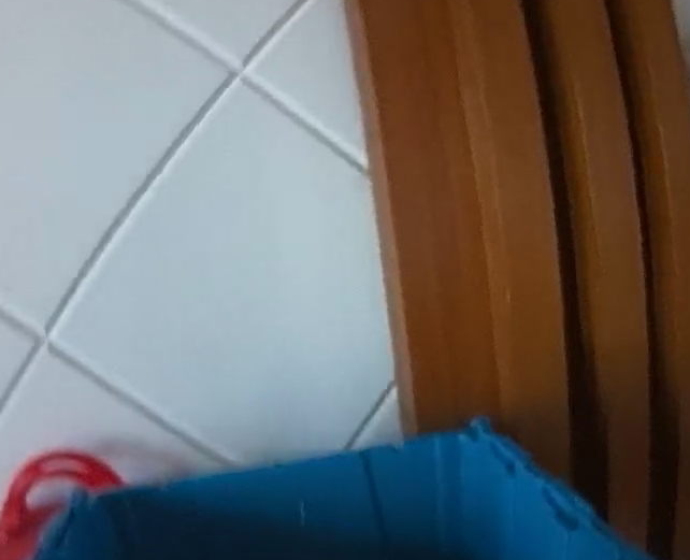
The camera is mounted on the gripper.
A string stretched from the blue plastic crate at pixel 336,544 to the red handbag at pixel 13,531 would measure 0.366 meters.
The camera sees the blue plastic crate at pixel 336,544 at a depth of 0.590 meters.
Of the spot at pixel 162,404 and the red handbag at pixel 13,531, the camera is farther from the spot at pixel 162,404.
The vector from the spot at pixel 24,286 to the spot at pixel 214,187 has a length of 0.264 meters.
